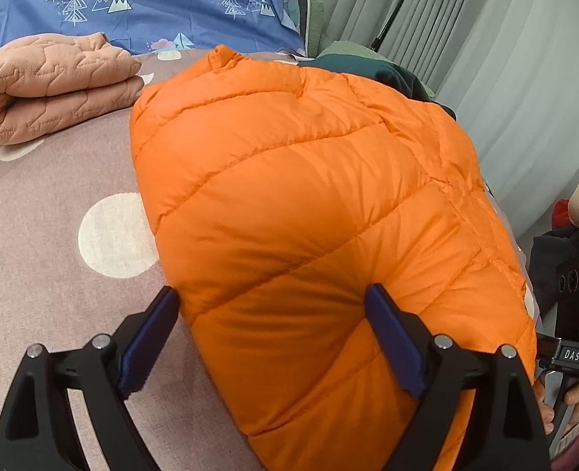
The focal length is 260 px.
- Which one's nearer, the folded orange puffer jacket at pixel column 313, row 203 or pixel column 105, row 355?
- Pixel column 105, row 355
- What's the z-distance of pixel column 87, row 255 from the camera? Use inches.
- 5.1 in
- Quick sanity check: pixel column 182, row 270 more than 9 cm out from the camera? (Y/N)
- Y
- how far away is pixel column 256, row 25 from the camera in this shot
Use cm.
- 79.1 cm
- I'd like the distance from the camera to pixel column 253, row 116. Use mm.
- 130 mm
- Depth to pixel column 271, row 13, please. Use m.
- 0.798 m
